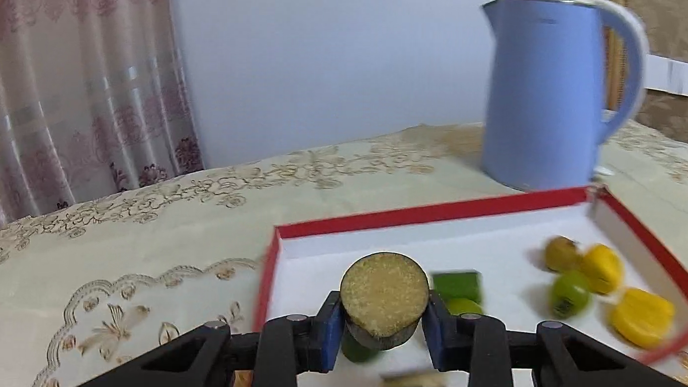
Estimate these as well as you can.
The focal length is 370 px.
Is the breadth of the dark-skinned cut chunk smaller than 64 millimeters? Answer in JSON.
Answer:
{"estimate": true}
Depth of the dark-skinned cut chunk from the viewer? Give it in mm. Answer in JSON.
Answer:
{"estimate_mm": 138}
